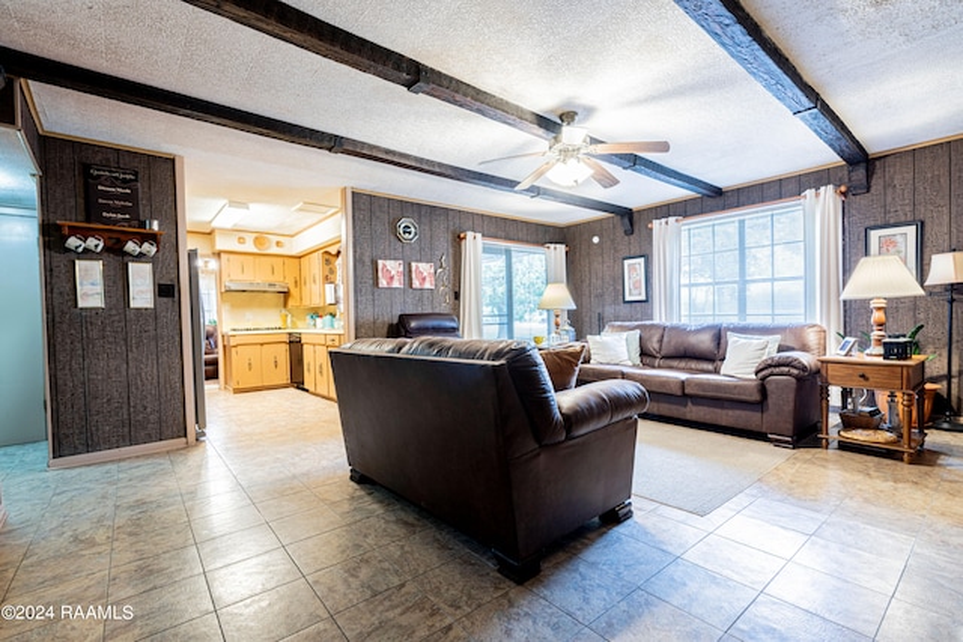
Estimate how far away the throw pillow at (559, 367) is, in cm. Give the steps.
Opposite edges: (562, 346), (562, 391)
True span ≈ 22.9 cm
Span in the image = 391 − 346 = 45 px
Focal length ≈ 440 px
Distance = focal length × true span / span in the image = 440 × 22.9 / 45 = 223.9 cm
